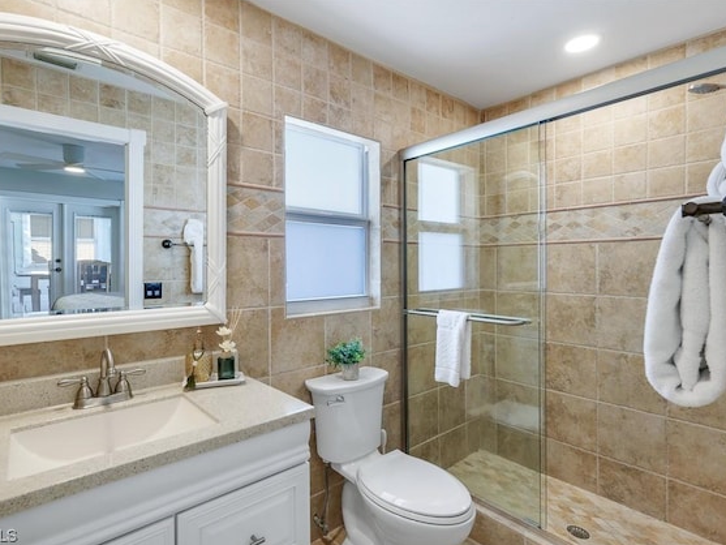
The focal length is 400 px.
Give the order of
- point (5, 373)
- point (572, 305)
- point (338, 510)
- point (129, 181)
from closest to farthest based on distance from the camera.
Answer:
point (5, 373) → point (129, 181) → point (338, 510) → point (572, 305)

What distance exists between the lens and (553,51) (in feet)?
6.98

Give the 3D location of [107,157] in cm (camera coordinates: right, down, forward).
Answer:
(-88, -40, 135)

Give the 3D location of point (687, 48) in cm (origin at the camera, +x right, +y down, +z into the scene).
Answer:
(158, -109, 205)

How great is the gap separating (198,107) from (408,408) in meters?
1.88

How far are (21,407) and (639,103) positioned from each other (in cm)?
297

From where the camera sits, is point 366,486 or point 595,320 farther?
point 595,320

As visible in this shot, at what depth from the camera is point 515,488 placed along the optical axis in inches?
80.3

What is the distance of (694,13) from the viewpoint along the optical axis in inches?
72.3

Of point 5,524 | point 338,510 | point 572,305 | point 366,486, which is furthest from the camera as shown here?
point 572,305

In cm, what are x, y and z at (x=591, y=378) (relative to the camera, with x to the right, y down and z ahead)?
(128, 60, 233)

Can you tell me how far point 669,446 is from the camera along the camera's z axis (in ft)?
6.88

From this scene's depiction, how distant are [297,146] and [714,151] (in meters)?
1.97

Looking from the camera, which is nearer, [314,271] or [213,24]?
[213,24]

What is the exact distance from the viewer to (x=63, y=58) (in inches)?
49.5

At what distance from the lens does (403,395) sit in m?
2.35

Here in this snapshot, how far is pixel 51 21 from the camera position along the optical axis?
4.05 feet

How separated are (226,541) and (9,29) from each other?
5.26 ft

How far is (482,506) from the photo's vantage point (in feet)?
6.69

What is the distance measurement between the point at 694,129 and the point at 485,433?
184cm

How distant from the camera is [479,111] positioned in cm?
291

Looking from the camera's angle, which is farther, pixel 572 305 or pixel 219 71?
pixel 572 305

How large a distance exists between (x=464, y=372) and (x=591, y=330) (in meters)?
0.82
